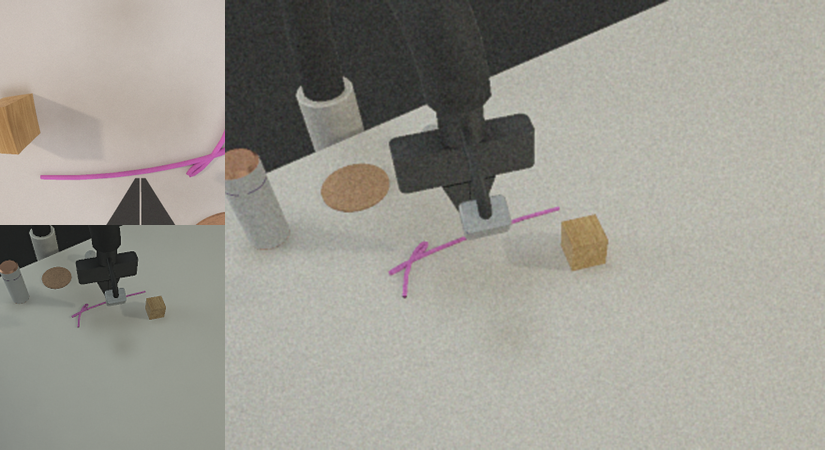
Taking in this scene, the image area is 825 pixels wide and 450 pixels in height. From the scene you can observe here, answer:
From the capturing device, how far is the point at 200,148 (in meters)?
0.160

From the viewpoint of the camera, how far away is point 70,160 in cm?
18.7

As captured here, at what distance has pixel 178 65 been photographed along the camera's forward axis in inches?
5.47

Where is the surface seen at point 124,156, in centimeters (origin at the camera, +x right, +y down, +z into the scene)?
(1.3, 4.7, 17.6)

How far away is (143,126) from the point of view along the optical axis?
0.531 feet

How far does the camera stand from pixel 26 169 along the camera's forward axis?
0.667 feet

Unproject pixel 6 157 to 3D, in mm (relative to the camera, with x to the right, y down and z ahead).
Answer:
(-152, 56, 203)

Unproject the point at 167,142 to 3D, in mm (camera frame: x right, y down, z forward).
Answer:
(55, 31, 164)

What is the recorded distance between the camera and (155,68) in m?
0.143

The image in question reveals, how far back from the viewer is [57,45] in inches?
5.83

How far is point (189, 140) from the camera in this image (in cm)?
16.0

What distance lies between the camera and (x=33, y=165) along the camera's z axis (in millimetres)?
199
